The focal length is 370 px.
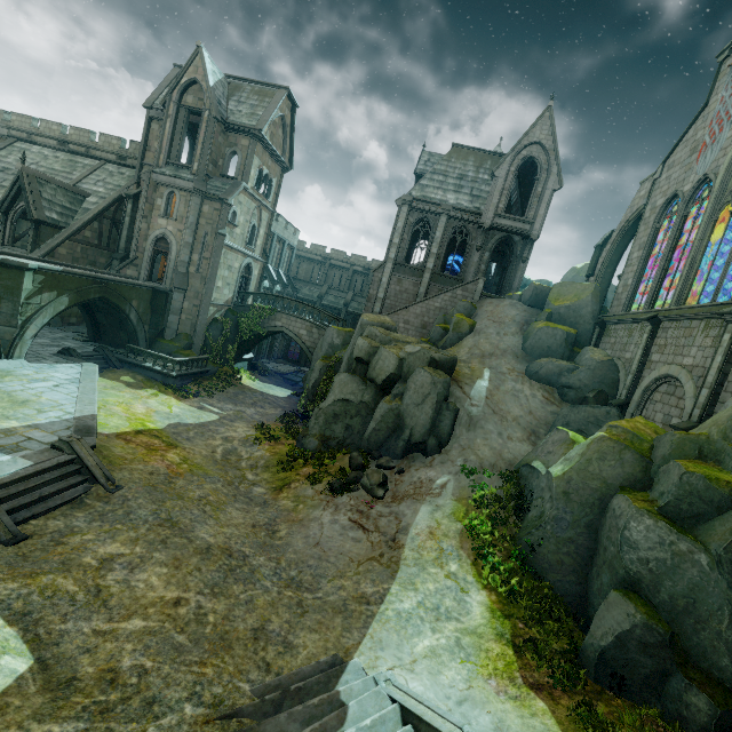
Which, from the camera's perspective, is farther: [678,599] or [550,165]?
[550,165]

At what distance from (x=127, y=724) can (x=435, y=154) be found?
40801mm

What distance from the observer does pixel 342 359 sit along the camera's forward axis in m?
25.1

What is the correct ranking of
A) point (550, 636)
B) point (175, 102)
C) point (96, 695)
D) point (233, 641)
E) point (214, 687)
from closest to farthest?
point (96, 695), point (214, 687), point (233, 641), point (550, 636), point (175, 102)

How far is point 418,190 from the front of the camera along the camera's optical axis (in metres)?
31.0

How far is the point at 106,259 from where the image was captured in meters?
30.0

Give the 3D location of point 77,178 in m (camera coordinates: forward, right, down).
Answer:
(29.97, -23.65, -15.31)

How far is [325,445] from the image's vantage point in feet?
62.5

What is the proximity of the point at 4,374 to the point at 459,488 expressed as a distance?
20.4 m

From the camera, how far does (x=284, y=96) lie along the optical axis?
2861 centimetres

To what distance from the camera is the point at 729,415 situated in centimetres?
1020

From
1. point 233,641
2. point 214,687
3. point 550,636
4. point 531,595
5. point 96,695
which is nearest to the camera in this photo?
point 96,695

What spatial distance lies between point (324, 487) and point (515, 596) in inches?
312

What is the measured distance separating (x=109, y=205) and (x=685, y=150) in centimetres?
3865

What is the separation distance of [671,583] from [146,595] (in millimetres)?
12207

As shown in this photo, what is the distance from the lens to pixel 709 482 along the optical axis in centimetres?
862

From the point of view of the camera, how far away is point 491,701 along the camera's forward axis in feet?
26.2

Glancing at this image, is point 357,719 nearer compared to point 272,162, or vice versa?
point 357,719

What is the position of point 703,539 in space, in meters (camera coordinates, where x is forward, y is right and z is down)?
(8.47, 7.82, 4.01)

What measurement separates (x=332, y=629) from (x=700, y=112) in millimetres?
29674

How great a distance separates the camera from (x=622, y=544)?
30.4 ft

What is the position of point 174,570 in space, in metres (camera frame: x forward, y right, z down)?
(9.50, -4.97, 5.30)

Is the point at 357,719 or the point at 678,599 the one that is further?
the point at 678,599
